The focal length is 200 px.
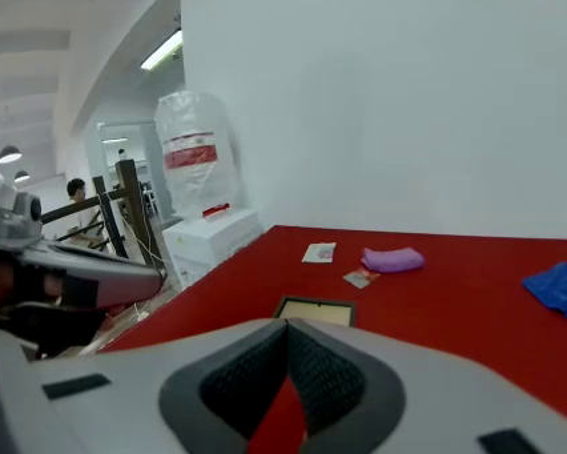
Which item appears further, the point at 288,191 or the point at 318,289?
the point at 288,191

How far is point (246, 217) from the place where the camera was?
2.563 feet

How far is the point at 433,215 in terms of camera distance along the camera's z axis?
0.558m

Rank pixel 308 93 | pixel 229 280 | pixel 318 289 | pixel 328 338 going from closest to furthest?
pixel 328 338, pixel 318 289, pixel 229 280, pixel 308 93

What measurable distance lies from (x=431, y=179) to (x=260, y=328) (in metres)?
0.665

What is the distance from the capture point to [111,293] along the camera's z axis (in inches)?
4.14

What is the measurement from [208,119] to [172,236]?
1.475 feet

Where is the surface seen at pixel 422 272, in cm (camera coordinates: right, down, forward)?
(33.4, 11.1, 42.3)

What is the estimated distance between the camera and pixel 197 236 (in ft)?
2.073

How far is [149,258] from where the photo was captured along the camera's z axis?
6.145 feet

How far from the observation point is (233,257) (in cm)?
64.2

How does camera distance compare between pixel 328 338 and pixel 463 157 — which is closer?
pixel 328 338

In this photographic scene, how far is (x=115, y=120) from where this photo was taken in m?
3.017

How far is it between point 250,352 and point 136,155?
16.495 feet

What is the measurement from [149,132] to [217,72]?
4.103 meters

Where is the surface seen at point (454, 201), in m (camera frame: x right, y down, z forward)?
(0.531, -0.075, 0.511)

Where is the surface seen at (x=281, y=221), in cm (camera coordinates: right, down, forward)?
(-0.8, -2.3, 85.3)

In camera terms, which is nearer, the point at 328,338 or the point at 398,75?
the point at 328,338

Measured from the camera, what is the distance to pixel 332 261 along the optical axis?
540 millimetres

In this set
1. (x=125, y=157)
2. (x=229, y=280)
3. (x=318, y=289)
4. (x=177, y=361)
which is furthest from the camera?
(x=125, y=157)

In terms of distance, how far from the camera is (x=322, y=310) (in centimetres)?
36.5

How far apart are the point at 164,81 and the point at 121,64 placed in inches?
38.32

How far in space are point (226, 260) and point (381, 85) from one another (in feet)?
2.397
